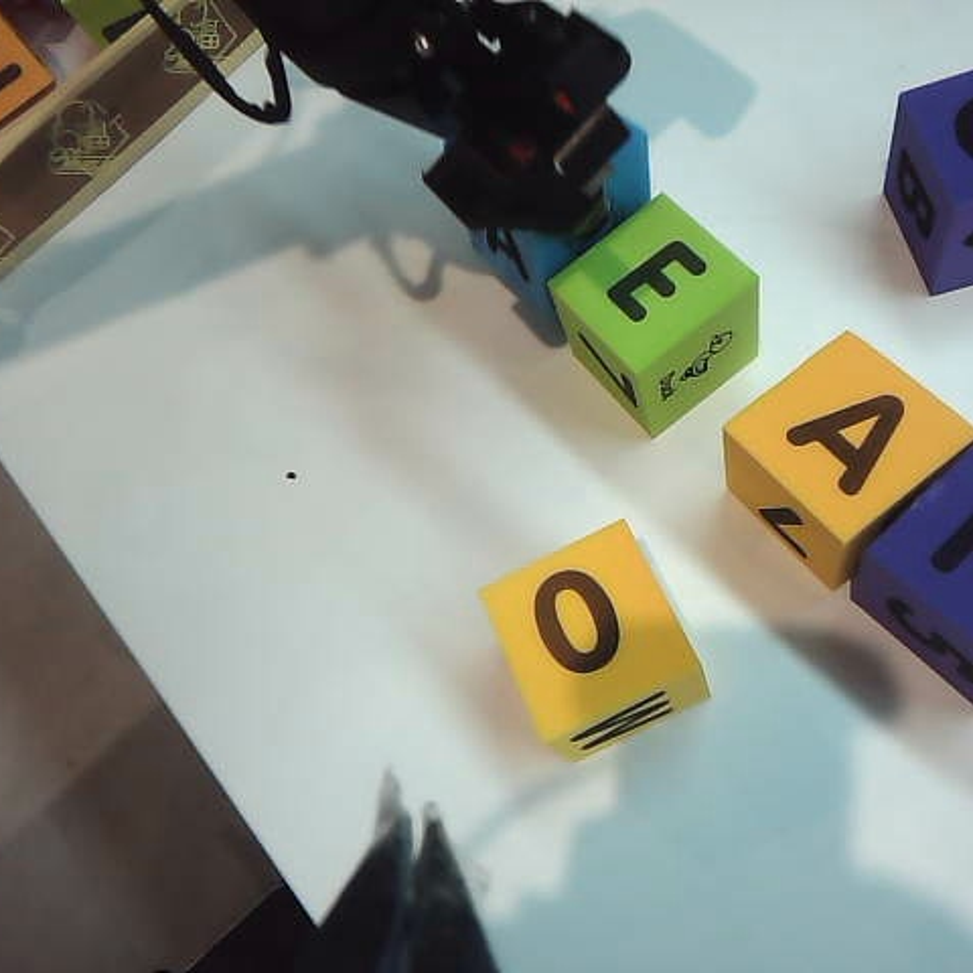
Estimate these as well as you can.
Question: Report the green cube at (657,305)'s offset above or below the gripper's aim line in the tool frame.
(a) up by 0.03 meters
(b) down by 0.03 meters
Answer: (b)

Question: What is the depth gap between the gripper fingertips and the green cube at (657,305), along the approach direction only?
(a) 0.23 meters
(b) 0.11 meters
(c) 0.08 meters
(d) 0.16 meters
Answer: (a)

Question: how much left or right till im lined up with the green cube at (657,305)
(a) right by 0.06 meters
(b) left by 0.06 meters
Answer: (a)

